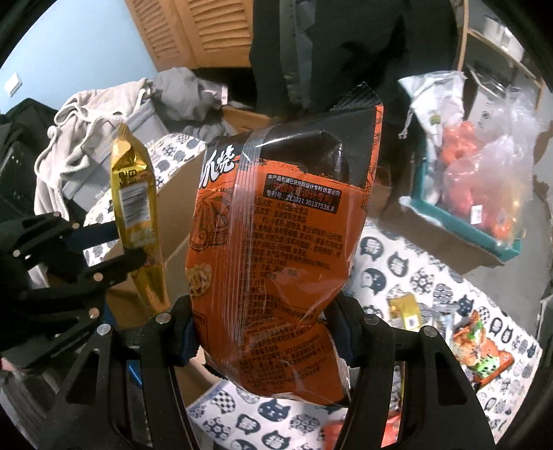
is the puffy orange-and-black plastic snack bag at (x=276, y=242) thinner than 50 millimeters across
=> no
Report the depth value at the puffy orange-and-black plastic snack bag at (x=276, y=242).
=> 75 millimeters
